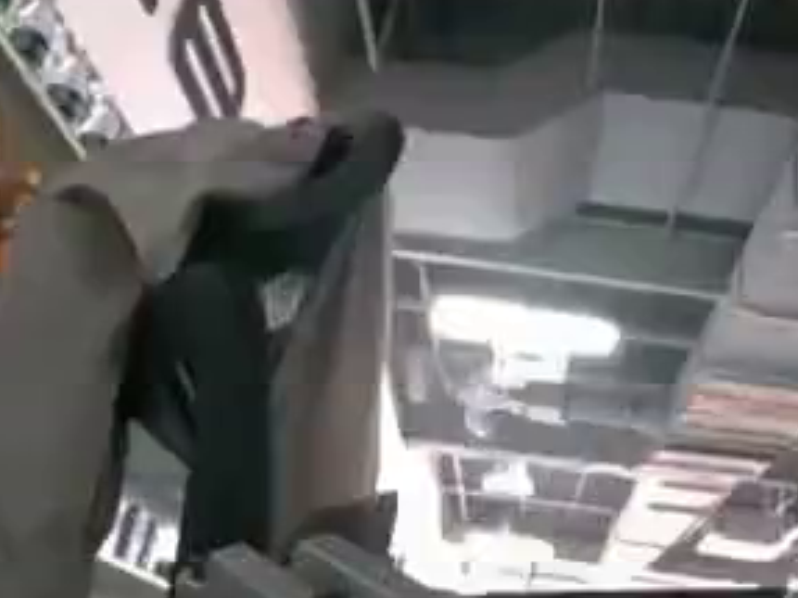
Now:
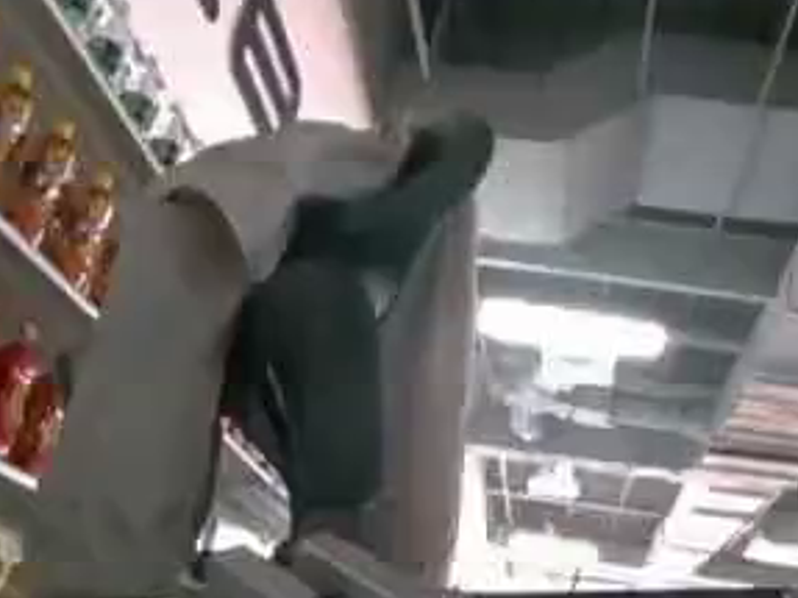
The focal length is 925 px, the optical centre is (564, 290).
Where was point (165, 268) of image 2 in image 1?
[58, 268]
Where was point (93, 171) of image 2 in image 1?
[17, 165]
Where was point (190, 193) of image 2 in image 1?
[85, 191]
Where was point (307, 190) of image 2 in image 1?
[209, 189]
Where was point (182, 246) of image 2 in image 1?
[77, 245]
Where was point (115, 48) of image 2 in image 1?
[41, 39]
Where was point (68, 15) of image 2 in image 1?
out of view
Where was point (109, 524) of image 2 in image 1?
out of view
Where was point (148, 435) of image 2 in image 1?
[37, 441]
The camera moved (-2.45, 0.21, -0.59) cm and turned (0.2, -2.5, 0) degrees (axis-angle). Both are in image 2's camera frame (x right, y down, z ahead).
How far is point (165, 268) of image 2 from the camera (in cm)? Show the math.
Match in image 1: (58, 268)
Lens distortion: small
Corrected for the turn = (58, 268) rotated by (-0.2, 2.5, 0) degrees = (109, 272)
Shift in x = 109 - 165 = -56 px
Pixels from centre = 109 - 564 = -455 px
Depth = (focal length * move right - pixels from centre * move ahead) / shift = (925 * (-2.45) - (-455) * (-0.59)) / (-56) = (-2266.25 - 268.45) / (-56) = -2534.7 / (-56) = 45.3 cm
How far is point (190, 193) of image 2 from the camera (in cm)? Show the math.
Match in image 1: (85, 191)
Lens distortion: small
Corrected for the turn = (85, 191) rotated by (-0.2, 2.5, 0) degrees = (135, 196)
Shift in x = 135 - 190 = -55 px
Pixels from centre = 135 - 564 = -429 px
Depth = (focal length * move right - pixels from centre * move ahead) / shift = (925 * (-2.45) - (-429) * (-0.59)) / (-55) = (-2266.25 - 253.11) / (-55) = -2519.36 / (-55) = 45.8 cm
